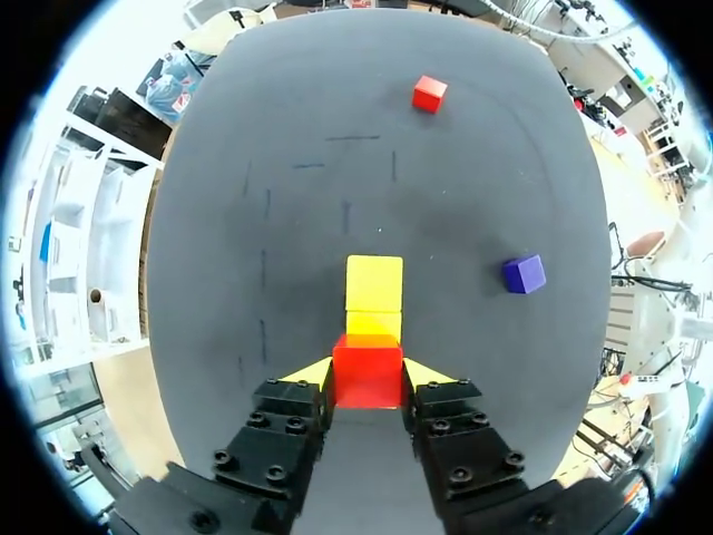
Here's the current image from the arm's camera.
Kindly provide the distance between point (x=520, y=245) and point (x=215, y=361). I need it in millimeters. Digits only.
368
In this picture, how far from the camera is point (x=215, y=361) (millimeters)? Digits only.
221
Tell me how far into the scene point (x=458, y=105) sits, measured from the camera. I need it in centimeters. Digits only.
21.8
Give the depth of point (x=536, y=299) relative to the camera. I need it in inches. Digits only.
8.1
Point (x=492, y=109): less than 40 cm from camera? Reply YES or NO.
YES.
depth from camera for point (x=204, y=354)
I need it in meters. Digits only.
0.222
